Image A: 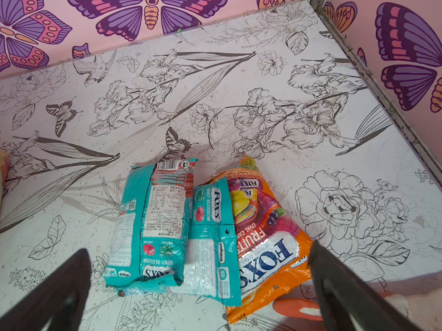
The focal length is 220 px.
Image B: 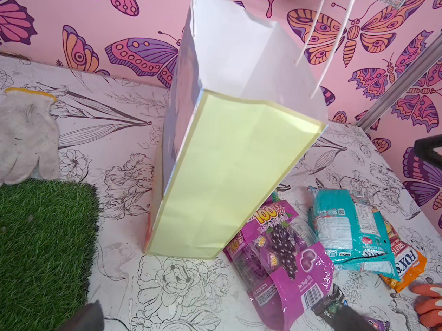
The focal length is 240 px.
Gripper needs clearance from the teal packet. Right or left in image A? right
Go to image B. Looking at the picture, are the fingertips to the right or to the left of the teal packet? left
